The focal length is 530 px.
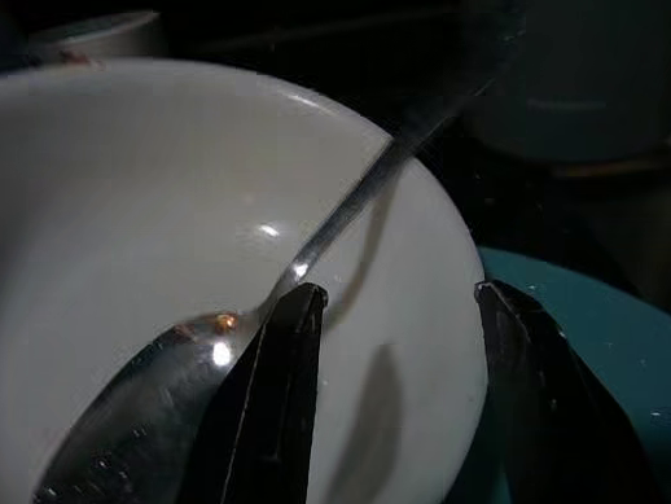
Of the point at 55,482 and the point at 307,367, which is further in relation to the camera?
the point at 55,482

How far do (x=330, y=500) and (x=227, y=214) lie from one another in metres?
0.093

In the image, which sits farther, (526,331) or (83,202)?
(83,202)

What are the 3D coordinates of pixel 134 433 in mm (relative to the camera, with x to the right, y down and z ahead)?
(-47, 42, 127)

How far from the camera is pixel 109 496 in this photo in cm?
11.8

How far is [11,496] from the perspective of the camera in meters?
0.124

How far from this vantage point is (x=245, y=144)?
0.554 feet

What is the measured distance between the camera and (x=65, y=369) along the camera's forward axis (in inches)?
5.67

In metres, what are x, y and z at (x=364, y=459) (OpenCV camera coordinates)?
(0.007, 0.049, 0.127)

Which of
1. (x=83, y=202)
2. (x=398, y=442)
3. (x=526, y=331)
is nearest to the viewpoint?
(x=526, y=331)

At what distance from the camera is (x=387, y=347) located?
0.147m

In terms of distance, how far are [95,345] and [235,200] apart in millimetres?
60

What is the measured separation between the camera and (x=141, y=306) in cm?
15.6

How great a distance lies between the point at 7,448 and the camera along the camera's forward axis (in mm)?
131

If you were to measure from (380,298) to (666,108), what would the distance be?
204mm

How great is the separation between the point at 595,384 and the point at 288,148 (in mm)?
118

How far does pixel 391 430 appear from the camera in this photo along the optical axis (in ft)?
0.415

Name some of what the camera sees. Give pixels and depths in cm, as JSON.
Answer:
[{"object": "metal spoon", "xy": [323, 241], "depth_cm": 15.1}, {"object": "white bowl", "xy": [113, 214], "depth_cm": 16.5}]
